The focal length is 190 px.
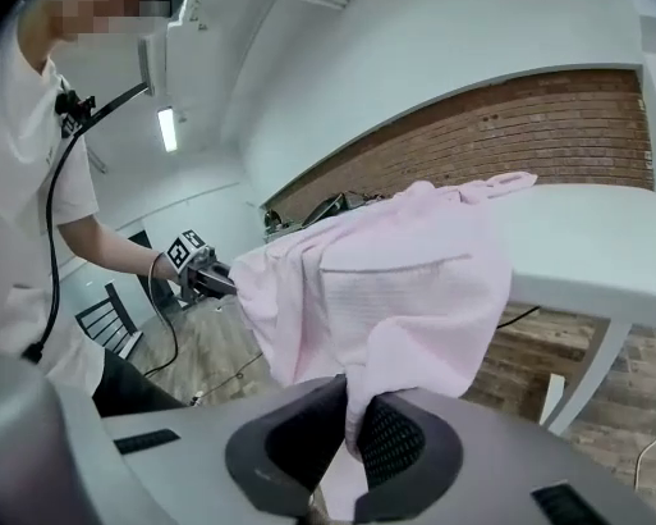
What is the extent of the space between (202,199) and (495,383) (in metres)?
5.146

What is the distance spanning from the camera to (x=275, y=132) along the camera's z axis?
2740 mm

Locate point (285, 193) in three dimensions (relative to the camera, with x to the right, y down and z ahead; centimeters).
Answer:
(-78.4, -126.6, 350.3)

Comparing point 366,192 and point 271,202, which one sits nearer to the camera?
point 366,192

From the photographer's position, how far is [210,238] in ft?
12.986

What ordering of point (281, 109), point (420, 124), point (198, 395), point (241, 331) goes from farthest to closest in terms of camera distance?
1. point (281, 109)
2. point (241, 331)
3. point (420, 124)
4. point (198, 395)

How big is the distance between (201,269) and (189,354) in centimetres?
211.0

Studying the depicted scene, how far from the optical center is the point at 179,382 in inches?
52.59

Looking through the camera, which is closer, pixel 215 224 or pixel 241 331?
pixel 241 331

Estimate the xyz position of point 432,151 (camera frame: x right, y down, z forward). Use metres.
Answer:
(0.830, -0.930, 1.354)

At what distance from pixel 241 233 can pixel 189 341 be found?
2766mm

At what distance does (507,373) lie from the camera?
1.984ft

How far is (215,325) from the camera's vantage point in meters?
2.286

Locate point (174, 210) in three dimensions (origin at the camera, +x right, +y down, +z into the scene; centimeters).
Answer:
(-321.1, -114.1, 352.3)

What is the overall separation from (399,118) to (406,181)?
56.6cm

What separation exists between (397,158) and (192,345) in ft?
9.847

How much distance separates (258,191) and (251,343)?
11.573 feet

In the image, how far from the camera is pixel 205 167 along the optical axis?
378.8 cm

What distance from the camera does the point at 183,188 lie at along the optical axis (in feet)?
11.772

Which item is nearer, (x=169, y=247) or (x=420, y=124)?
(x=169, y=247)

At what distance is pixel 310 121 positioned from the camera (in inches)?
82.85

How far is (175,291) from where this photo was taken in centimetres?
382.8

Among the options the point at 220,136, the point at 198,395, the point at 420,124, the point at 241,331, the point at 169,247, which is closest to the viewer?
the point at 169,247
